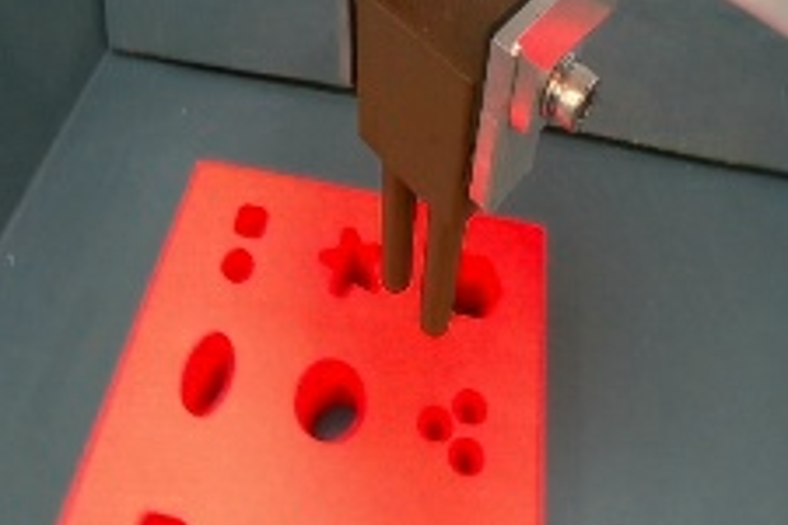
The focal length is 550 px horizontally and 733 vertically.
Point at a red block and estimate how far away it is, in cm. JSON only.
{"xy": [281, 456], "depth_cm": 27.7}
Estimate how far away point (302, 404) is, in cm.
30.3
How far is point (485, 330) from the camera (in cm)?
31.0
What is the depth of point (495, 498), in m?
0.269
